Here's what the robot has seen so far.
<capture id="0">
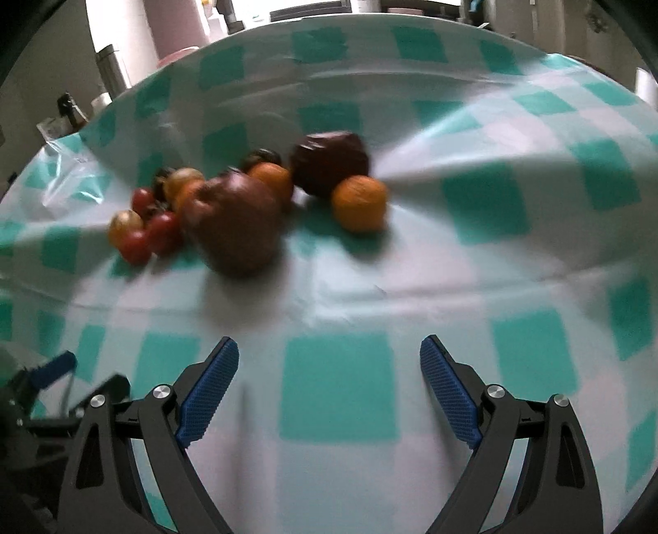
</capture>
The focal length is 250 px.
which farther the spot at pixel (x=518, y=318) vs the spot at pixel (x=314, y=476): spot at pixel (x=518, y=318)
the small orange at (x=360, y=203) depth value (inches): 6.1
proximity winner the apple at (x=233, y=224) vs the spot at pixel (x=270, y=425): spot at pixel (x=270, y=425)
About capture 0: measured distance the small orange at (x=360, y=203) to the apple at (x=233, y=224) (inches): 3.0
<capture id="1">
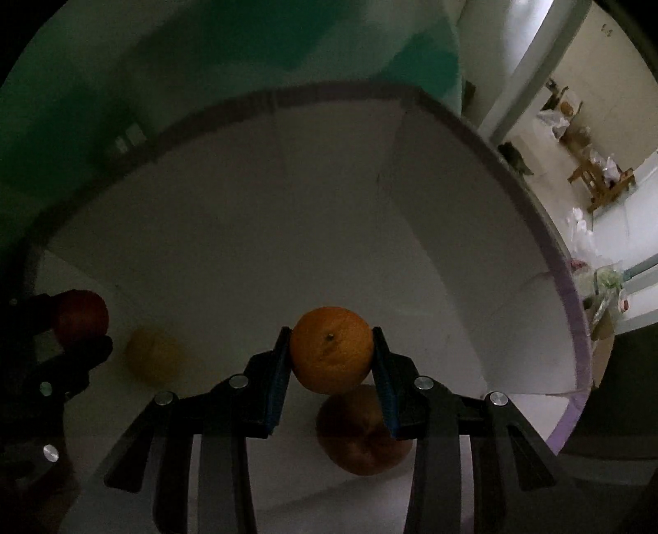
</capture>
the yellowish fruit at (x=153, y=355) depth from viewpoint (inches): 5.7
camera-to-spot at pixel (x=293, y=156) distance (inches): 6.8
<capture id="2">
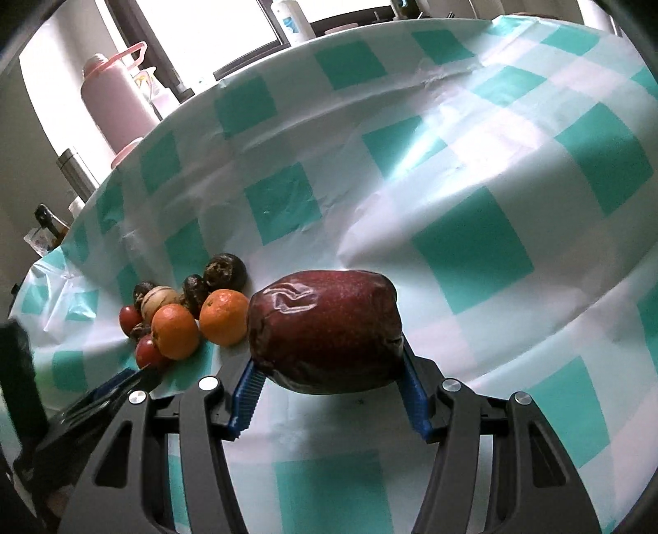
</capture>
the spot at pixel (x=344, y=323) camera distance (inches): 3.3
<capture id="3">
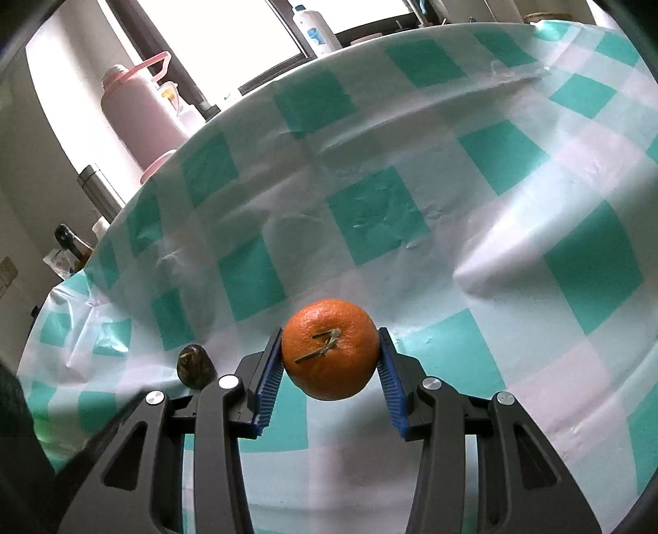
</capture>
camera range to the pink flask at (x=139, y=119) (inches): 13.0
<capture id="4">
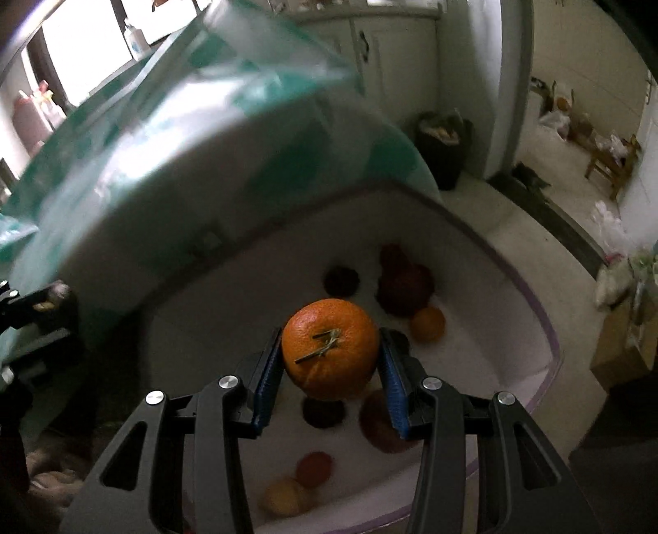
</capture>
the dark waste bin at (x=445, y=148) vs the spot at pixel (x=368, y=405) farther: dark waste bin at (x=445, y=148)
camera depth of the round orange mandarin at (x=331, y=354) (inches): 3.7
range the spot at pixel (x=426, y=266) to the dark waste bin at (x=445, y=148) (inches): 30.0
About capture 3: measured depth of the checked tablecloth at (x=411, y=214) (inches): 6.5
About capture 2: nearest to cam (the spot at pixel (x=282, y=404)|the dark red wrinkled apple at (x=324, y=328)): dark red wrinkled apple at (x=324, y=328)
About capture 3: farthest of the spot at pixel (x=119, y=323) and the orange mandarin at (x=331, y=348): spot at pixel (x=119, y=323)
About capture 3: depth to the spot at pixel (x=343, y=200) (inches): 7.1
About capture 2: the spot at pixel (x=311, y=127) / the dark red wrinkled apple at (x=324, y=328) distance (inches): 7.3
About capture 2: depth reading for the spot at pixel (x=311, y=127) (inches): 7.8
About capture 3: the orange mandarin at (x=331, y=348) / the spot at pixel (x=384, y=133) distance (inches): 6.3
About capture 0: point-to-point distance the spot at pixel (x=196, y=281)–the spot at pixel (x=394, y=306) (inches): 5.5
